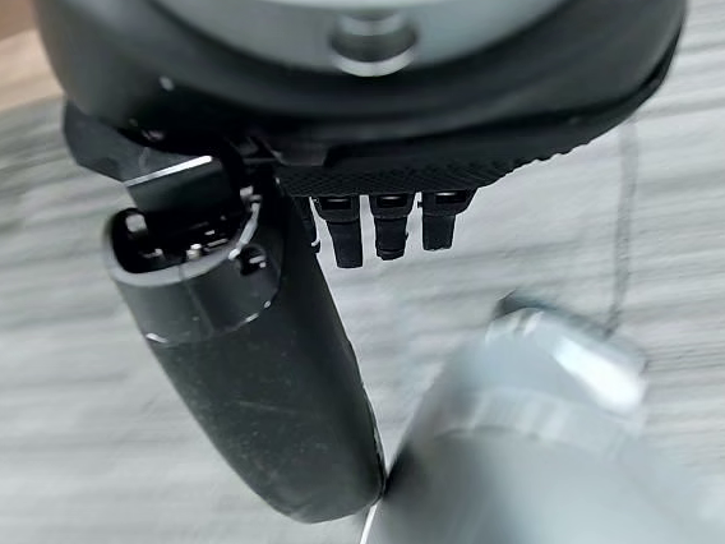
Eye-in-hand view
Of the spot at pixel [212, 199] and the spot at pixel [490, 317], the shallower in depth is the spot at pixel [212, 199].
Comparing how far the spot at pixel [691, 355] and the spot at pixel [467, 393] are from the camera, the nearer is the spot at pixel [467, 393].
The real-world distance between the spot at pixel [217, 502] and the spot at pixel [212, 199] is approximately 682 millimeters.
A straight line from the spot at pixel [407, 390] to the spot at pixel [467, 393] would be 445 millimeters long.
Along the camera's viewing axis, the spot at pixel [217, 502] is 590 millimeters out.
